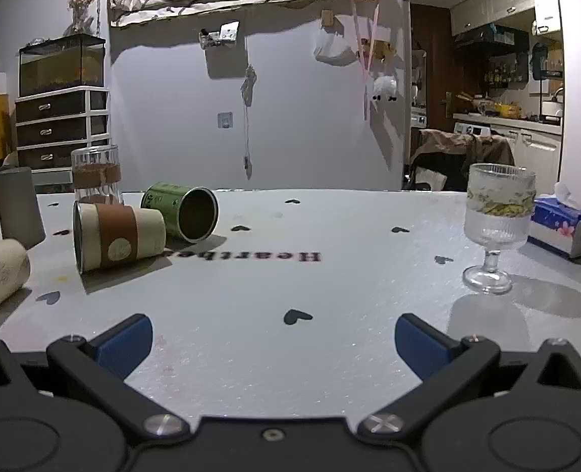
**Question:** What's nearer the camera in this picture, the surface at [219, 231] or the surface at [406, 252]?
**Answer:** The surface at [406, 252]

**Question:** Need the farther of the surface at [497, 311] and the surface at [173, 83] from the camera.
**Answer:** The surface at [173, 83]

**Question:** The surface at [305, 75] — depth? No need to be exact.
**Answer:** 123 cm

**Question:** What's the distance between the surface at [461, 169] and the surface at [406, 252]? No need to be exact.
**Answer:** 100 cm

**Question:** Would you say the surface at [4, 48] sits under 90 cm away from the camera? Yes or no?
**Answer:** No

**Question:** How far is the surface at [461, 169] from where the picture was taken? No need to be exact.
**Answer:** 128 cm

